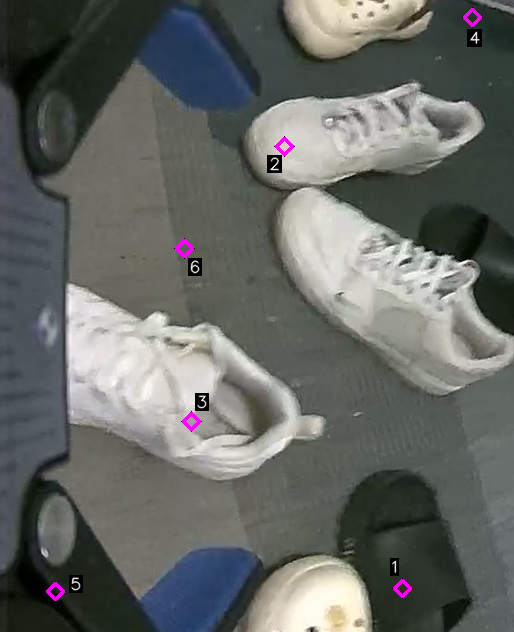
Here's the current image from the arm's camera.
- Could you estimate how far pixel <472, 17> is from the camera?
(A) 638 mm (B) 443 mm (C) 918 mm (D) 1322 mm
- (C)
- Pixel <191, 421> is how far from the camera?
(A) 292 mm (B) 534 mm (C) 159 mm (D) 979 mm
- (B)
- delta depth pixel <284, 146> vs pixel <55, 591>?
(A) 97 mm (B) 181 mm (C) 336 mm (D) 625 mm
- (D)
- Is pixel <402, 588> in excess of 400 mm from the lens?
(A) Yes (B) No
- (A)
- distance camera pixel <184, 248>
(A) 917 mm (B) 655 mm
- (B)
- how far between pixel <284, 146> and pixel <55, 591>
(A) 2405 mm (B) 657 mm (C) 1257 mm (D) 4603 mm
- (B)
